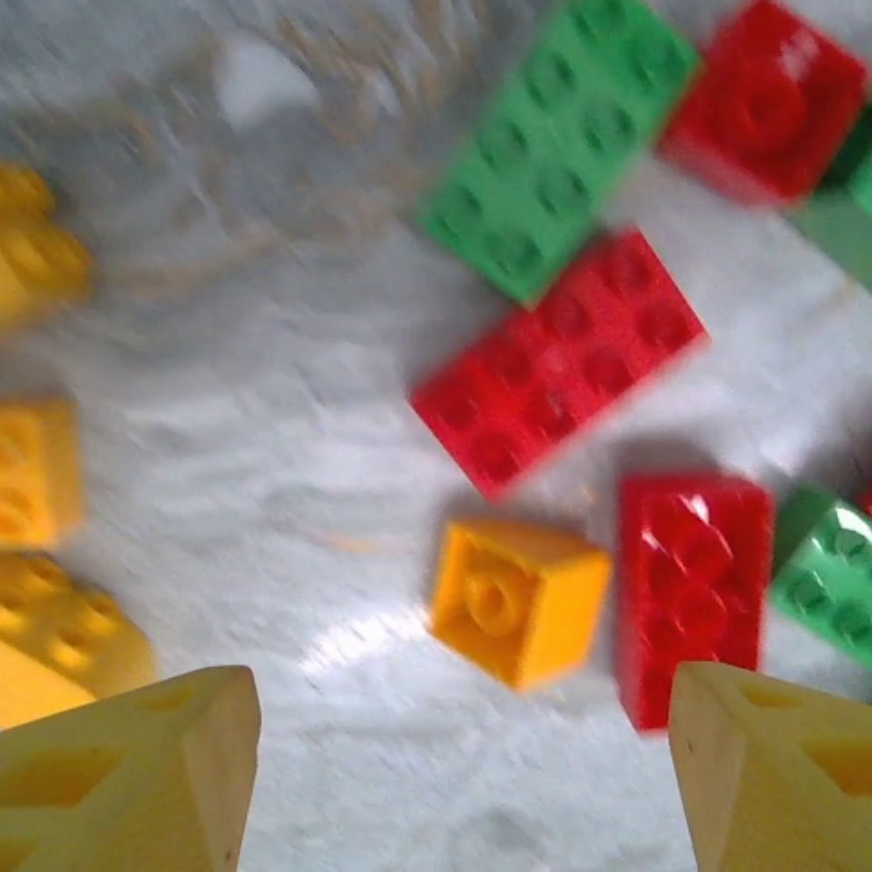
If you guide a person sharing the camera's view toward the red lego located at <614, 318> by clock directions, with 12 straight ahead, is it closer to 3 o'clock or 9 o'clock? 3 o'clock
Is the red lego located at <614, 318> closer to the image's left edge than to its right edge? no
